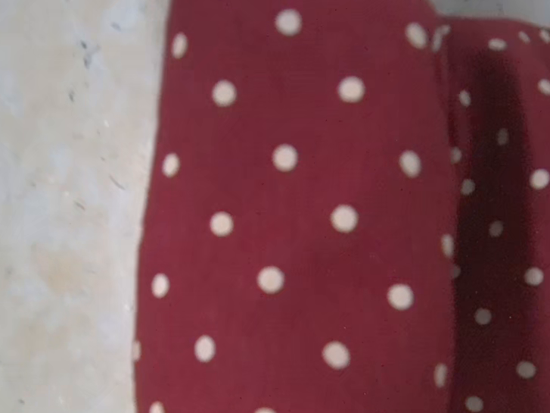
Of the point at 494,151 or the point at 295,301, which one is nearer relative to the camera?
the point at 295,301

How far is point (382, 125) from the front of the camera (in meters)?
0.072

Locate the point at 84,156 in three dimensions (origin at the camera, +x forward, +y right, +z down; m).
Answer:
(0.167, -0.061, -0.013)

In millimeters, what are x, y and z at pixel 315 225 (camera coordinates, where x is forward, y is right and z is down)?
(68, 5, 3)

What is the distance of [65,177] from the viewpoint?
0.167 m

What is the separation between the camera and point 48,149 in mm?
172

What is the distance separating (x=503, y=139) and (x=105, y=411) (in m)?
0.126

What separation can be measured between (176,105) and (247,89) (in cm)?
1.2

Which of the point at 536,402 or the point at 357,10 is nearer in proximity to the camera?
the point at 357,10

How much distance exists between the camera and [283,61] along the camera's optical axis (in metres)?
0.072

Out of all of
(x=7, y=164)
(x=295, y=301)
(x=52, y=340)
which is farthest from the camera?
(x=7, y=164)

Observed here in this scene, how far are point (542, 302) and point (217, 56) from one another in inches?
3.43

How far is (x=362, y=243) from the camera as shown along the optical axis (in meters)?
0.069

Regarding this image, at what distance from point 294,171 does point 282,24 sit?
1.9 centimetres

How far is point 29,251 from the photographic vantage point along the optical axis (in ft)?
0.540

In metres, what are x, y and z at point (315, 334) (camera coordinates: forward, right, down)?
(0.064, 0.005, 0.016)

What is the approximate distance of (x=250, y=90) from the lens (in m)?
0.072

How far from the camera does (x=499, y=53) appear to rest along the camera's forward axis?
12.2 cm

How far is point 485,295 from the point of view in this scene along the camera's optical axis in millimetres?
115

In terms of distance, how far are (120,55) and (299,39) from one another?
0.114 m

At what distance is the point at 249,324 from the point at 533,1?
0.387 ft

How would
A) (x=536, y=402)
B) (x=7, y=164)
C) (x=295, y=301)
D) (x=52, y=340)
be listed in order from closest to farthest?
(x=295, y=301) < (x=536, y=402) < (x=52, y=340) < (x=7, y=164)

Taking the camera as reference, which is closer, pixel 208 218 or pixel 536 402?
pixel 208 218
